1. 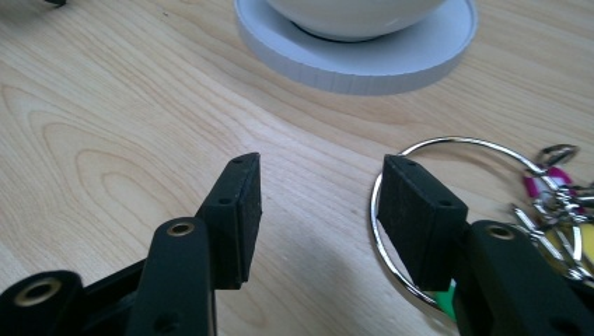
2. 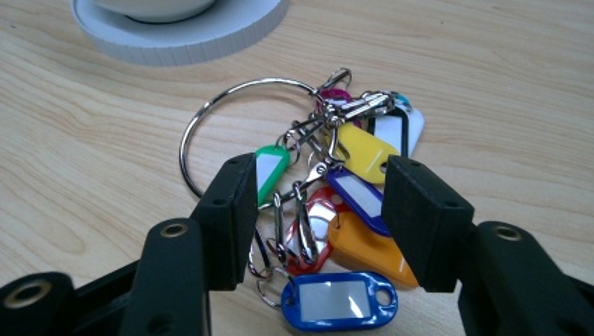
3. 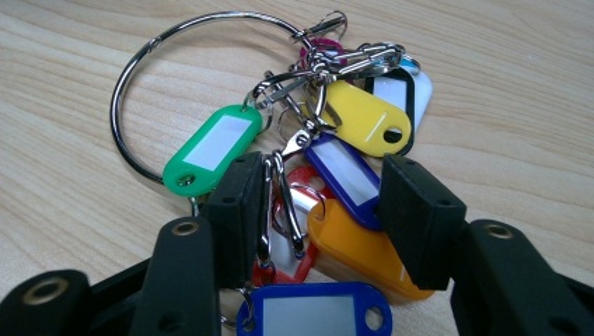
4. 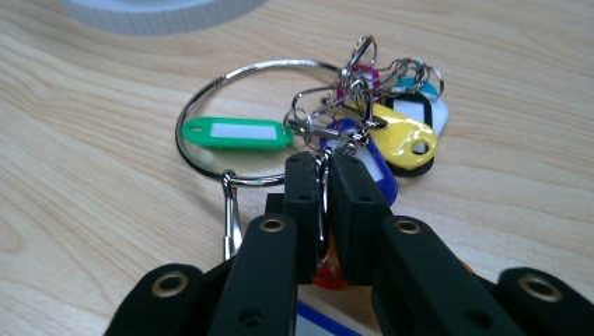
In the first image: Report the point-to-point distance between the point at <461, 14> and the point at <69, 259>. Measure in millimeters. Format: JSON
{"estimate_mm": 267}
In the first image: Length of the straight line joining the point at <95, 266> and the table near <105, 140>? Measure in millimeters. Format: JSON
{"estimate_mm": 67}
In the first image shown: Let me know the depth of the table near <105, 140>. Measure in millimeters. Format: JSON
{"estimate_mm": 159}
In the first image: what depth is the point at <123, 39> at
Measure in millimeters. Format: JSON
{"estimate_mm": 202}
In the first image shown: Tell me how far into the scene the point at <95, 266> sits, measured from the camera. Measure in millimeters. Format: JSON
{"estimate_mm": 126}
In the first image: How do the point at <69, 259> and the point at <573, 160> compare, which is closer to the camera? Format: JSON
{"estimate": "point at <69, 259>"}
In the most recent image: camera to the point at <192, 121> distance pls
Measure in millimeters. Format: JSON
{"estimate_mm": 138}
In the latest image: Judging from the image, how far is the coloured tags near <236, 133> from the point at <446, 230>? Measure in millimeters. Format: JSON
{"estimate_mm": 94}
